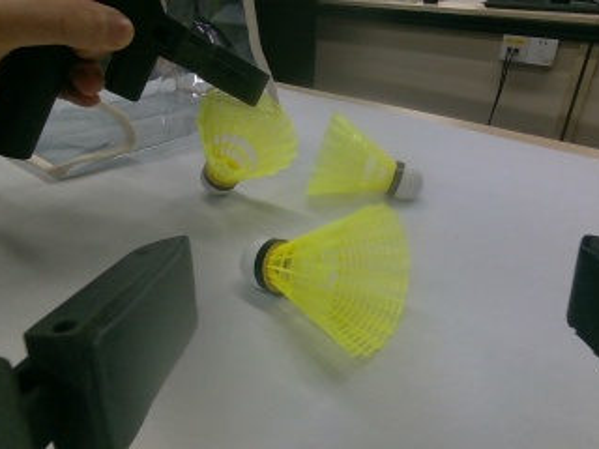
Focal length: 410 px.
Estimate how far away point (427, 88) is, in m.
1.590
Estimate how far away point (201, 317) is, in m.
0.195
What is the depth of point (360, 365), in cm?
17.3
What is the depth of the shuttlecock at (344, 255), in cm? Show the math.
True span ~ 5.9 cm
Opposite edges: (303, 314), (382, 204)
Span in the image = sqrt((382 - 303)**2 + (314 - 204)**2) = 135 px
Depth = focal length * true span / span in the image = 410 * 5.9 / 135 = 17.9 cm
